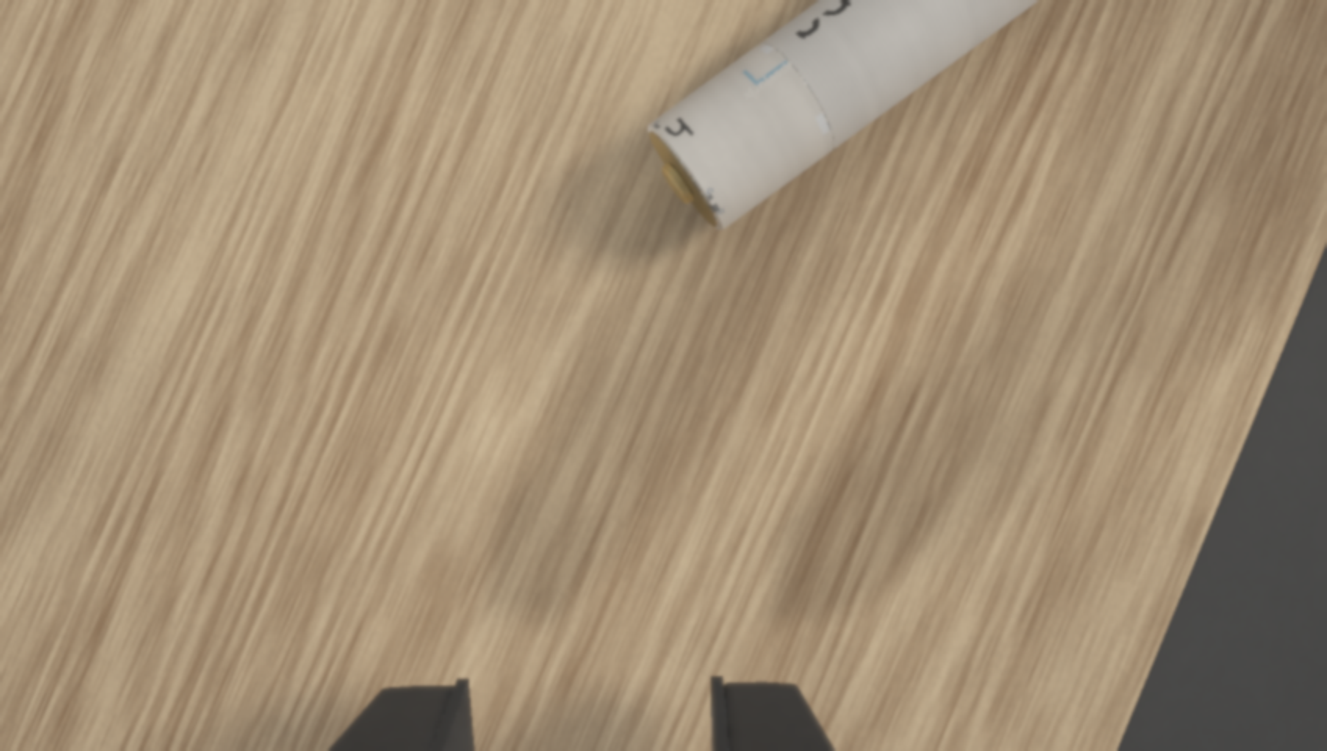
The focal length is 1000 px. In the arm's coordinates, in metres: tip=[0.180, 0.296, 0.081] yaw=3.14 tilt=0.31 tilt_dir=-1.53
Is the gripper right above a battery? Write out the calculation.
Battery: pixel (809, 94)
Going straight down, the gripper lands at: (602, 682)
Error right in the image ~ 0.025 m
Error up in the image ~ 0.065 m
Image right, in the arm's axes = (cos(yaw), sin(yaw)) = (cos(3.14), sin(3.14)) = (-1.000, 0.002)
Image up, in the arm's axes = (-sin(yaw), cos(yaw)) = (-0.002, -1.000)
Move = error right * image right + error up * image up = 0.025 * (-1.000, 0.002) + 0.065 * (-0.002, -1.000) = (-0.025, -0.065) m
Goal = tip + move = (0.180, 0.296) + (-0.025, -0.065) = (0.155, 0.231) m
Length of the move = sqrt((-0.025)**2 + (-0.065)**2) = 0.070 m
Lined up (within 0.02 m)? 0.070 >= 0.02, so no
